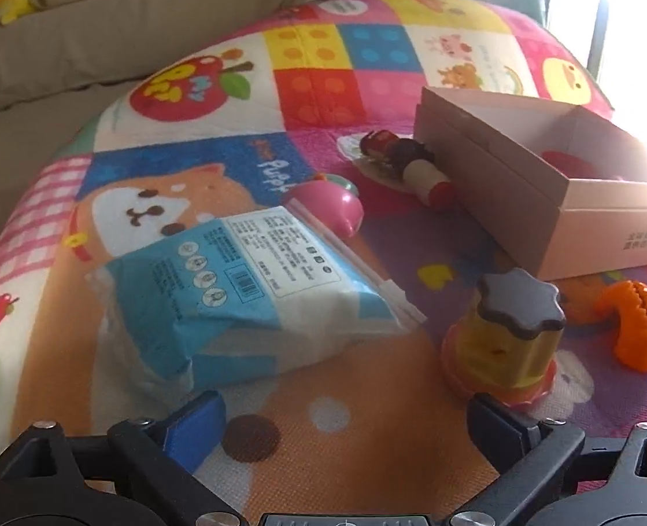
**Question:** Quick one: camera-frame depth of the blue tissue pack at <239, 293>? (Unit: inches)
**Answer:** 6.3 in

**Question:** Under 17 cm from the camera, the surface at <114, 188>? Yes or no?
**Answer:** no

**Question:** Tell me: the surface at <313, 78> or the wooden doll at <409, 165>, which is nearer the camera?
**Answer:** the wooden doll at <409, 165>

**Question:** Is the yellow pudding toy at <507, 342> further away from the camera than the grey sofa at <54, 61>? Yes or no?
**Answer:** no

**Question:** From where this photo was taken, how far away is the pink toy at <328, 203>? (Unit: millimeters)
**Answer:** 243 mm

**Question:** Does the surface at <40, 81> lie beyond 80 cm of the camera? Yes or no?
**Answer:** yes

